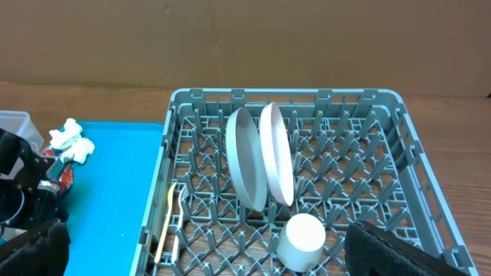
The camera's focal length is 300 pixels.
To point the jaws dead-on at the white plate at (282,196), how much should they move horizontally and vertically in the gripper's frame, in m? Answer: Right: 0.120 m; down: 0.223 m
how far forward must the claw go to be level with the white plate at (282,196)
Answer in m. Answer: 0.310 m
